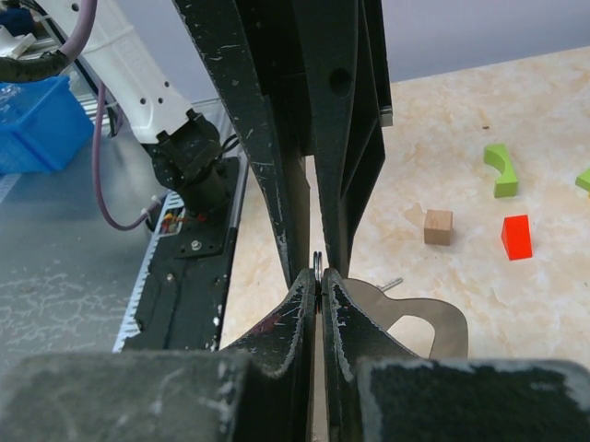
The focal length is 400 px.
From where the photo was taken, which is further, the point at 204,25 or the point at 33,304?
the point at 33,304

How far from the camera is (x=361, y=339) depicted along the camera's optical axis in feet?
0.270

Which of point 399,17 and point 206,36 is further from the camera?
point 399,17

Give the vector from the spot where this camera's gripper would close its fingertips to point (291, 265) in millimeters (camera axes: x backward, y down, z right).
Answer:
(-12, -4, -11)

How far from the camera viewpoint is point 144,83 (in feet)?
1.519

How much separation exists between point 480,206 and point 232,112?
423mm

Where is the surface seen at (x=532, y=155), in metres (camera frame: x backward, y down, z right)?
(-0.515, -0.090, 0.324)

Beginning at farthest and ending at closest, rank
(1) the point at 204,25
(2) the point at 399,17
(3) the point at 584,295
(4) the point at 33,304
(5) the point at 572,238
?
1. (2) the point at 399,17
2. (4) the point at 33,304
3. (5) the point at 572,238
4. (3) the point at 584,295
5. (1) the point at 204,25

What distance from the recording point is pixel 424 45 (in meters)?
0.716

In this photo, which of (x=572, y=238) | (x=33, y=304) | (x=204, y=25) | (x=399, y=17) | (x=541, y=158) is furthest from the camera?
(x=399, y=17)

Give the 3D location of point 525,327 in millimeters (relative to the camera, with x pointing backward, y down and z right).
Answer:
(-374, 106, 228)

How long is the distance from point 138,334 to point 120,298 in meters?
0.071

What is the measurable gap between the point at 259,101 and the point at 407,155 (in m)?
0.475

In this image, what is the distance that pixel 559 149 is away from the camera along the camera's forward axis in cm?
50.9

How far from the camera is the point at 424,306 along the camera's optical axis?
41.7 centimetres

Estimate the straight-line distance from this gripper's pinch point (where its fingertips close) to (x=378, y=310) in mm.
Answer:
303

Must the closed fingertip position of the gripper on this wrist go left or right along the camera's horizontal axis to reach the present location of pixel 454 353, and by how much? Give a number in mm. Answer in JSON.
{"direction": "right", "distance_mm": 146}

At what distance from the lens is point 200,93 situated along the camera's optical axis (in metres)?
0.822

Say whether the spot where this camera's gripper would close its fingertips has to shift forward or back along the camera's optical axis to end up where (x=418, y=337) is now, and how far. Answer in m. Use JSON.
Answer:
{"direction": "forward", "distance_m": 0.249}

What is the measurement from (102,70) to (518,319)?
1.669ft

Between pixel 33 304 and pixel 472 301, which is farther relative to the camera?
pixel 33 304

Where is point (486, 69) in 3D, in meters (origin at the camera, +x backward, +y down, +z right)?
(-0.671, -0.267, 0.336)

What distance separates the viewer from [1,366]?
1.687ft

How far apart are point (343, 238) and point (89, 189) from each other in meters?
0.684

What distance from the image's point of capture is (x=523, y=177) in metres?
0.496

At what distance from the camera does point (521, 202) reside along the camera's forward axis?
471 mm

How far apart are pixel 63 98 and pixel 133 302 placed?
1.588 ft
